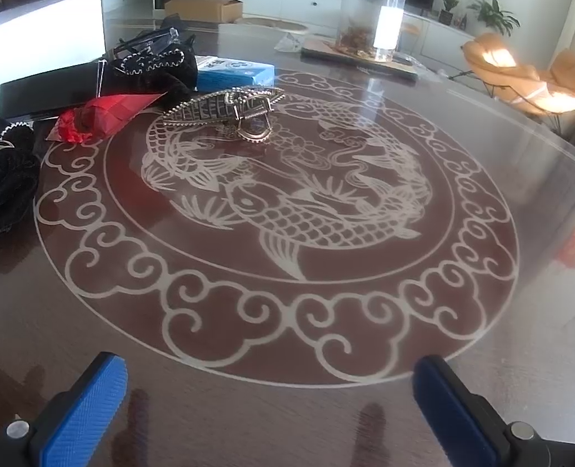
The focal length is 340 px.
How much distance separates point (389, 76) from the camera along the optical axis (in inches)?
15.26

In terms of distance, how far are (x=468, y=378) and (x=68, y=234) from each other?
21.1cm

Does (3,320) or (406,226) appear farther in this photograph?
(406,226)

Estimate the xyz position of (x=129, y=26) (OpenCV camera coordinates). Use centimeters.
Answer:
(-28.7, -39.5, 50.5)

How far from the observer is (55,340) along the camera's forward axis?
0.382ft

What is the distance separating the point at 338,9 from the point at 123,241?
289.0cm

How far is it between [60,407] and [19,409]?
0.061 m

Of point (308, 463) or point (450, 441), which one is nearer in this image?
point (450, 441)

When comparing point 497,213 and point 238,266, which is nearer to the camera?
point 238,266

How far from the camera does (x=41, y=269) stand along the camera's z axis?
139 millimetres

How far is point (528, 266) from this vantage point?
0.600 ft

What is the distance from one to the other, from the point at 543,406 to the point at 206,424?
0.158 meters

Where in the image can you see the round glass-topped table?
(539, 310)

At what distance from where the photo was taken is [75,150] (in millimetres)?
210

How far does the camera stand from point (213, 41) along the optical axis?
0.422m

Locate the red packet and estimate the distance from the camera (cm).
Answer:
(110, 109), 16.6 cm

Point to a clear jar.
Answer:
[373,15]

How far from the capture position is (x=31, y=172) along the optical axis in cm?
15.8

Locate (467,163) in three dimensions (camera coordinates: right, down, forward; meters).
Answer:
(0.155, -0.062, 0.260)

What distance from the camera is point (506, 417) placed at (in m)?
0.113
